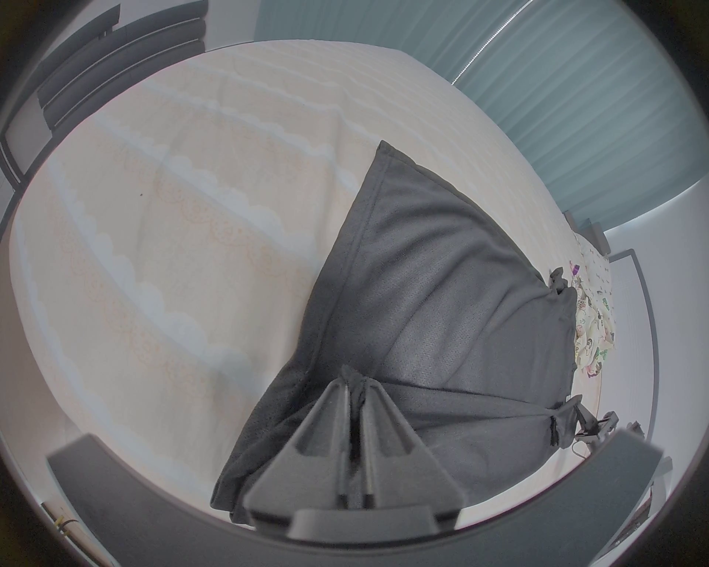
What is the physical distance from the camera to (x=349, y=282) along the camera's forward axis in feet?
0.387

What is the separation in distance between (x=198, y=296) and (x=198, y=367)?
36 millimetres

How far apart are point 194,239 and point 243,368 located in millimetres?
77

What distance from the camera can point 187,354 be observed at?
7.4 centimetres

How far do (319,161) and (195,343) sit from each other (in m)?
0.152

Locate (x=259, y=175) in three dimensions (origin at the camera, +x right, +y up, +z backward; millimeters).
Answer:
(-67, 76, -115)

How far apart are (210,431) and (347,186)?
181 mm

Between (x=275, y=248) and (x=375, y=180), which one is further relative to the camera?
(x=375, y=180)

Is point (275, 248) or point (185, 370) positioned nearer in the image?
point (185, 370)

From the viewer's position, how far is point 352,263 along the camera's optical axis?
123mm

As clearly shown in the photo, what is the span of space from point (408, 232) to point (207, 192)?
149mm

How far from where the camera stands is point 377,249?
0.133m

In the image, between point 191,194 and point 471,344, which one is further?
point 471,344

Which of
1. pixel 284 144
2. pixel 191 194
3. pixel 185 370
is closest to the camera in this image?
pixel 185 370

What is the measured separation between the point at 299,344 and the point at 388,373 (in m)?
0.056

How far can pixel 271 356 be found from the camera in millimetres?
92

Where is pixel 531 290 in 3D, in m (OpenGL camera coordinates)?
(0.255, -0.010, -0.215)

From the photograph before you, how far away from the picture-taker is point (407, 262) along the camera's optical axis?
0.138 metres

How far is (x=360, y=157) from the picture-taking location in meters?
0.158

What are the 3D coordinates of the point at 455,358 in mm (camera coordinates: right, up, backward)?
(77, -57, -130)

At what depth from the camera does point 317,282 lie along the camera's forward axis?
0.111 metres

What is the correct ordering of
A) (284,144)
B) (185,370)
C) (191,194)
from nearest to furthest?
1. (185,370)
2. (191,194)
3. (284,144)

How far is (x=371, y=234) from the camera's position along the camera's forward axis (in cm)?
13.6
